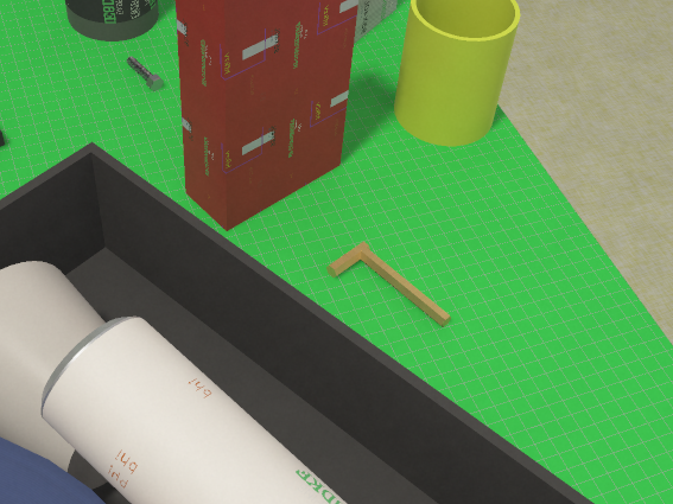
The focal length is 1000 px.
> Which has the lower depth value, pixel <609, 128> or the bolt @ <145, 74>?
the bolt @ <145, 74>
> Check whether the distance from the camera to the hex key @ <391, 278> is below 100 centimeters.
yes
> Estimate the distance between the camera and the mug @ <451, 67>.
58.6 centimeters
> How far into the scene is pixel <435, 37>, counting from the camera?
57.7 centimeters
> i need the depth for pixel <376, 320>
53.8 centimeters
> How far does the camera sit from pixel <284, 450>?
37.1 centimeters
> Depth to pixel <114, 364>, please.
36.4 centimeters
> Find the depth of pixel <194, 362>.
50.8 centimeters
